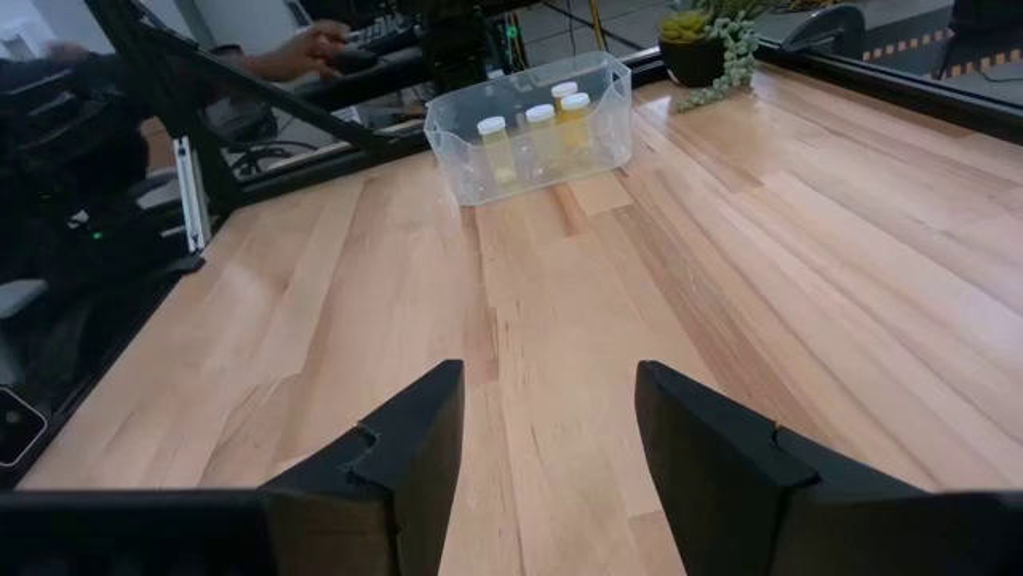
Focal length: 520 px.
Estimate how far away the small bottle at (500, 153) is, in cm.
49.7
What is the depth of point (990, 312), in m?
0.26
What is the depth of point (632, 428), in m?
0.26
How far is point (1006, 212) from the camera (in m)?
0.31
